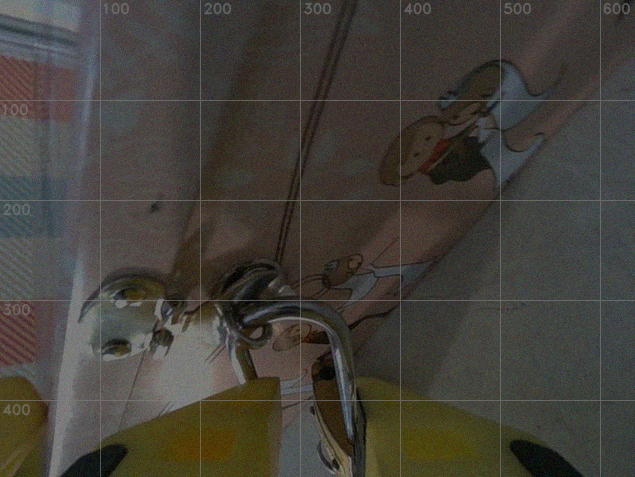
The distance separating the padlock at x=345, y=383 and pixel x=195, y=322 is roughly 4 cm.
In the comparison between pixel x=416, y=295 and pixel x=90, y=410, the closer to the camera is pixel x=90, y=410.
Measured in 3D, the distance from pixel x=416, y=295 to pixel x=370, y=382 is 4 cm.
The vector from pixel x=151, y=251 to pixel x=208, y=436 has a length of 3 cm.
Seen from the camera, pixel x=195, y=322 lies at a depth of 8 cm.
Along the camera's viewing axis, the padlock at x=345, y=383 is 9 cm out.
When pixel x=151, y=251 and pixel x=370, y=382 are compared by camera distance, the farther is pixel x=370, y=382.
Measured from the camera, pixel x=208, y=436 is 7 cm away.
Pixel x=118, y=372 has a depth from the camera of 8 cm.
